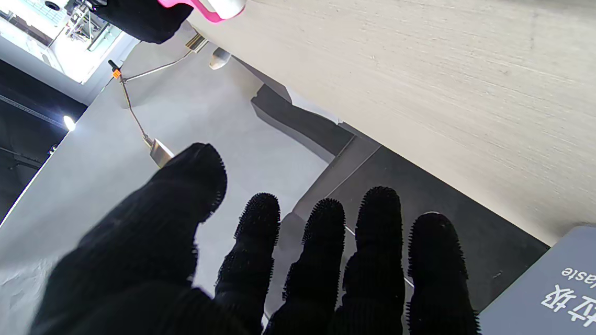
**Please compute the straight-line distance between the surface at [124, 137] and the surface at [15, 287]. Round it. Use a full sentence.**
The distance from the surface at [124, 137] to the surface at [15, 287] is 56 cm.

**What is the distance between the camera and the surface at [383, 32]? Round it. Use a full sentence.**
Looking through the camera, the surface at [383, 32] is about 25 cm away.

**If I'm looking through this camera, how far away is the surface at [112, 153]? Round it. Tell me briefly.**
The scene depth at the surface at [112, 153] is 90 cm.

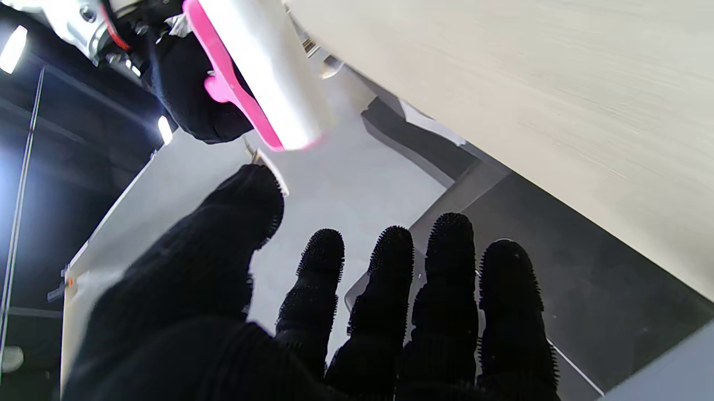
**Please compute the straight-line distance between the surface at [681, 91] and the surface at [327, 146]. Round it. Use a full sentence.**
The distance from the surface at [681, 91] to the surface at [327, 146] is 71 cm.

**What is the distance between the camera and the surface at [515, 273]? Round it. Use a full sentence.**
Looking through the camera, the surface at [515, 273] is about 11 cm away.

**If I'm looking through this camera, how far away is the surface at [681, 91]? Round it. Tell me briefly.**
The scene depth at the surface at [681, 91] is 17 cm.

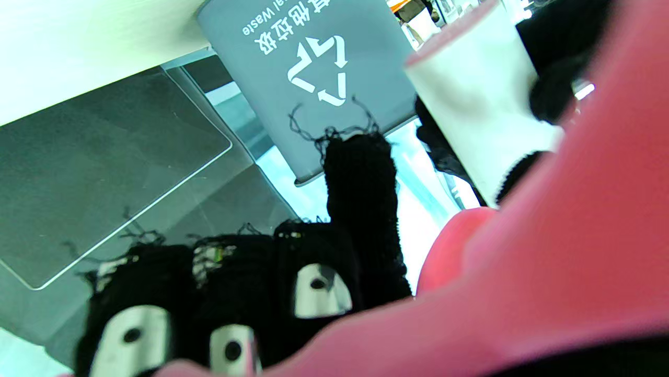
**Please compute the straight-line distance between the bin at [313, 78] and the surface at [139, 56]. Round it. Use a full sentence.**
The distance from the bin at [313, 78] to the surface at [139, 56] is 21 cm.

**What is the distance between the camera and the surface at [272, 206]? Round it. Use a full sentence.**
Looking through the camera, the surface at [272, 206] is about 53 cm away.

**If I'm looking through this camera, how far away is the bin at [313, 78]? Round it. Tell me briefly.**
The scene depth at the bin at [313, 78] is 35 cm.

